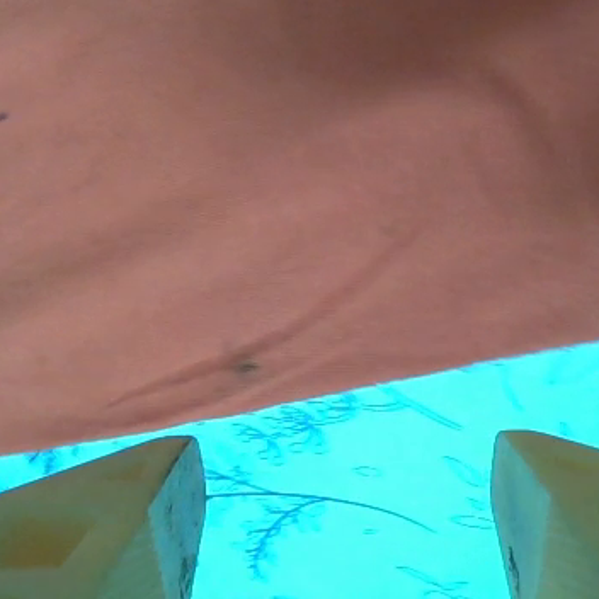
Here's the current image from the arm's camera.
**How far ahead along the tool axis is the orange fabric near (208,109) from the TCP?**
6.9 centimeters.

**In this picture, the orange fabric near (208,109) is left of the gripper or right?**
Left!

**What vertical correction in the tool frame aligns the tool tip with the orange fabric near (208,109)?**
Target offset 3.1 centimeters up.

